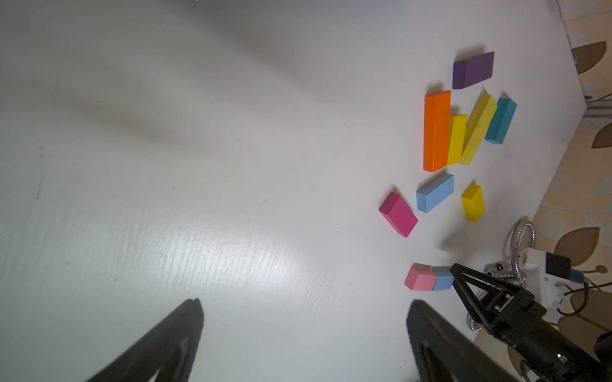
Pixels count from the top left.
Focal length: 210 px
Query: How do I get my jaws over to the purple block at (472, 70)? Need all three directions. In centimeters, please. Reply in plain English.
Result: The gripper-frame move from the fingertips to the purple block at (472, 70) is 20 cm right, 9 cm up and 23 cm forward.
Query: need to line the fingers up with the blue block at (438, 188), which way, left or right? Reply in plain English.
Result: With the gripper as reference, the blue block at (438, 188) sits to the right.
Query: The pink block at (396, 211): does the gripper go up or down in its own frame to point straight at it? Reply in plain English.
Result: In the end effector's frame, pointing straight at the pink block at (396, 211) requires the gripper to move down.
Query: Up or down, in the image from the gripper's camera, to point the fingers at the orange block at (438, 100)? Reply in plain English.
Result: In the gripper's camera frame, the direction toward the orange block at (438, 100) is up.
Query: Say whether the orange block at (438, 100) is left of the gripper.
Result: no
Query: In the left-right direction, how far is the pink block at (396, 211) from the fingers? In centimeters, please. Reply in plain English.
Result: The horizontal offset in the image from the tool tip to the pink block at (396, 211) is 11 cm right.
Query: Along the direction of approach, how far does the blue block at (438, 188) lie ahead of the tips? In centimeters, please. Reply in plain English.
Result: Along where the gripper points, the separation between its tips and the blue block at (438, 188) is 20 cm.
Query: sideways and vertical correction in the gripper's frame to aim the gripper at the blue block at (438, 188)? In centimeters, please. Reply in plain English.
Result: The alignment correction needed for the blue block at (438, 188) in the tool frame is 18 cm right and 4 cm down.
